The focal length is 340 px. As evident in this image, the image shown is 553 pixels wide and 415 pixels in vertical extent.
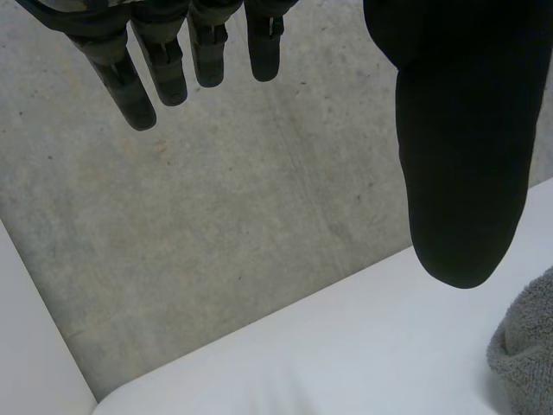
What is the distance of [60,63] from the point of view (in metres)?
0.633

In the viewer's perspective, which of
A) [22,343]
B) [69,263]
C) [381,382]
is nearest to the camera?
[381,382]

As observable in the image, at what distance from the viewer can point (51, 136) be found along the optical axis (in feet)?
2.089

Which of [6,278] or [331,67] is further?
[331,67]

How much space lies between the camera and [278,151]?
0.713 m

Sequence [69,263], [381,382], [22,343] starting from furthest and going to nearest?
[69,263], [22,343], [381,382]

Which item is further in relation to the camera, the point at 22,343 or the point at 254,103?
the point at 254,103

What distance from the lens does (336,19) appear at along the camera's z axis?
71.6cm

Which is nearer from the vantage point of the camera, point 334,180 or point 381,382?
point 381,382

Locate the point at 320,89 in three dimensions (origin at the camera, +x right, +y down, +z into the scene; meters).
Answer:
(0.091, -0.257, 0.719)

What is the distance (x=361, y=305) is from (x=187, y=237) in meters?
0.364

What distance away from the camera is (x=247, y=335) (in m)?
0.677

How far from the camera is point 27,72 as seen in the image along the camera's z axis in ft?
2.050

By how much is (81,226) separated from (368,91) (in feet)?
2.147

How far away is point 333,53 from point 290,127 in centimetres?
18.6

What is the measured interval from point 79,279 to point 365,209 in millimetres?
607

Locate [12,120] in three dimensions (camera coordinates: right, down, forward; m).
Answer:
(-0.493, -0.167, 0.625)

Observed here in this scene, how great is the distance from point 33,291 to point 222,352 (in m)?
0.371

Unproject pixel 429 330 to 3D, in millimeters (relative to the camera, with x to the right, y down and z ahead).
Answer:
(217, 171, 479)

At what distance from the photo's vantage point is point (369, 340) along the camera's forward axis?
51.3 cm

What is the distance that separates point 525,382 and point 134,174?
0.656 metres

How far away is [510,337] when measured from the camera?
0.938ft

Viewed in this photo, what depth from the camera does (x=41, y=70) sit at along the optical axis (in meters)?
0.628
